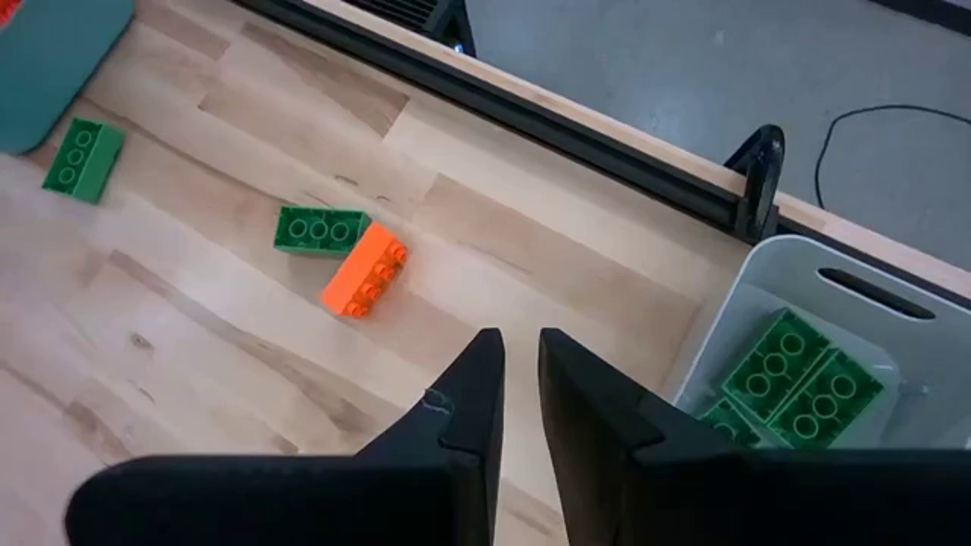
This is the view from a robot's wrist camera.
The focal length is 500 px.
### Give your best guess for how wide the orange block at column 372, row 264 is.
roughly 3.4 centimeters

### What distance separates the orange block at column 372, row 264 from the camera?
roughly 32.9 centimeters

